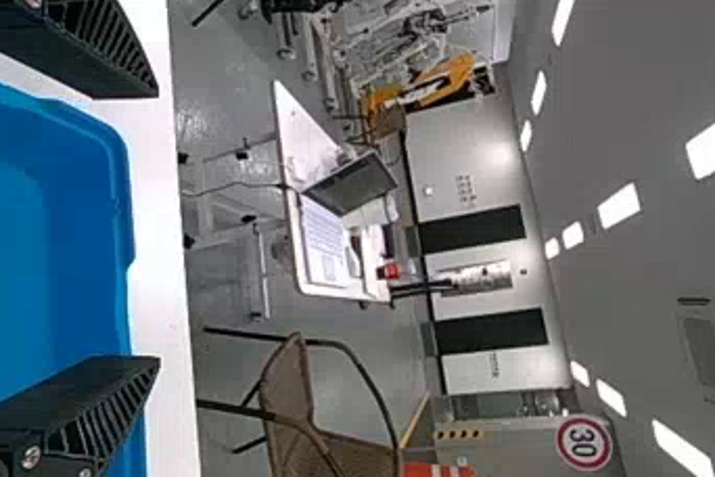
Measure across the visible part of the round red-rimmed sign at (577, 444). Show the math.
Actual span ≈ 46.2 cm
Endpoints: (557, 444), (611, 444)
Span in the image = 611 − 557 = 54 px
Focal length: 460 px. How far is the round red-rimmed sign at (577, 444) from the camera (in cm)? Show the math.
Distance = focal length × actual span ÷ span in the image = 460 × 46.2 ÷ 54 = 393.6 cm
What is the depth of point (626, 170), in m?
4.465
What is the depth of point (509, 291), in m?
8.549
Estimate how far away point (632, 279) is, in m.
4.829
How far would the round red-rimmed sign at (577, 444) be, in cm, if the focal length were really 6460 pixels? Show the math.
Distance = focal length × actual span ÷ span in the image = 6460 × 46.2 ÷ 54 = 5526.9 cm
